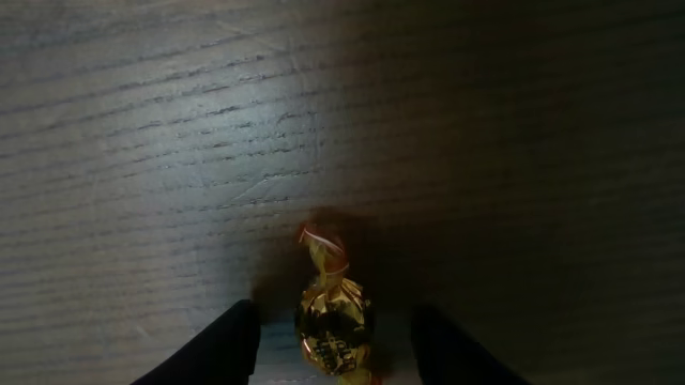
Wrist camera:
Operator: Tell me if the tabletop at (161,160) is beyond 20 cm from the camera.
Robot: No
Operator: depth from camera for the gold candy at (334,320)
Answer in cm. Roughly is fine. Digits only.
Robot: 8
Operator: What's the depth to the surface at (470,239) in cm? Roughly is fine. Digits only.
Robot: 10
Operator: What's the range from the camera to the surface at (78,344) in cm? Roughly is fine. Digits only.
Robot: 10
